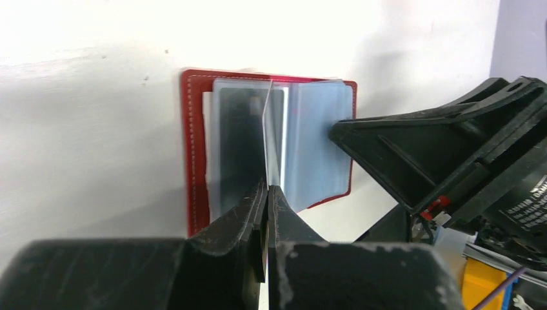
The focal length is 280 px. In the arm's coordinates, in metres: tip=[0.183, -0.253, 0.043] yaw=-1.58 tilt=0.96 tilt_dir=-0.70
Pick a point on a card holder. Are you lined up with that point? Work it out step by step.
Card holder: pixel (293, 88)
Where the gripper would land, going straight down: (233, 176)
Offset right in the image ~ 0.050 m
Offset up in the image ~ 0.053 m
Image right, in the arm's axes = (cos(yaw), sin(yaw)) = (cos(-1.58), sin(-1.58)) = (-0.009, -1.000)
Image up, in the arm's axes = (-sin(yaw), cos(yaw)) = (1.000, -0.009)
Move = offset right * image right + offset up * image up = 0.050 * (-0.009, -1.000) + 0.053 * (1.000, -0.009) = (0.053, -0.050) m
Target = tip + move = (0.183, -0.253) + (0.053, -0.050) = (0.236, -0.303) m
Distance to move = sqrt(0.053**2 + (-0.050)**2) = 0.073 m
Lined up (within 0.02 m)? 0.073 >= 0.02, so no
